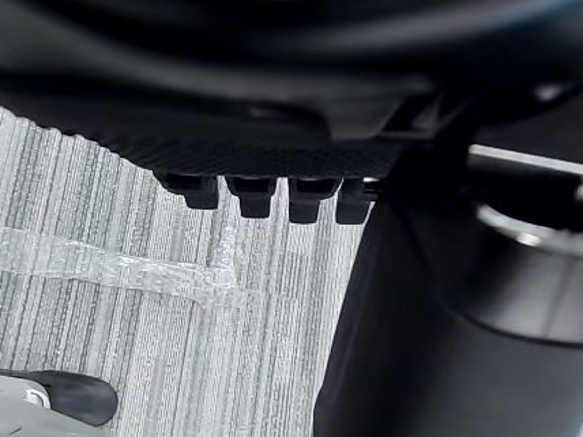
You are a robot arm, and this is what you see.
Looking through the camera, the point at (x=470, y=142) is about 4.5 centimetres away.
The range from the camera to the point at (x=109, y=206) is 56.6 centimetres.
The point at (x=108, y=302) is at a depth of 53.8 centimetres.
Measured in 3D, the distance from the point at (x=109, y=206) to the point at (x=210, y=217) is 13.9 centimetres.
